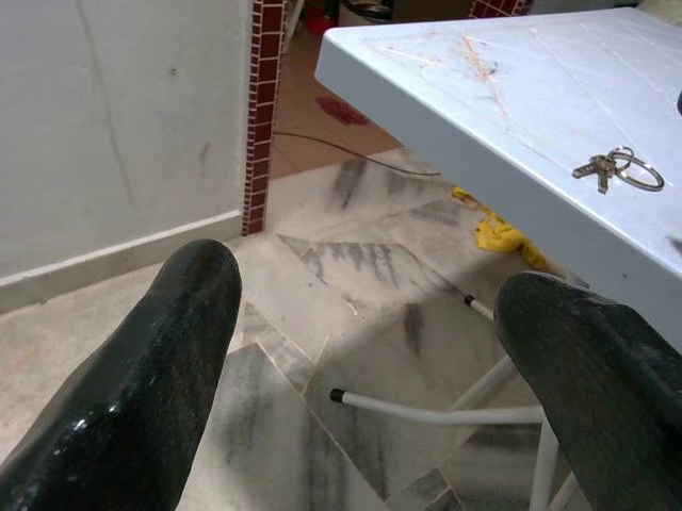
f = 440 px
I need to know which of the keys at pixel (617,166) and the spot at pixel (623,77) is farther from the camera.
the spot at pixel (623,77)
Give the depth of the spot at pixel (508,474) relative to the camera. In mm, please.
881 mm
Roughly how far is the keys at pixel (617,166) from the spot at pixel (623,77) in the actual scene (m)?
0.257 m
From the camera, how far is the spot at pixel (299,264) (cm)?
114.7 cm
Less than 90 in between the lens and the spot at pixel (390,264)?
yes
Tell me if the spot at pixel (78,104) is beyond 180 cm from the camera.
no
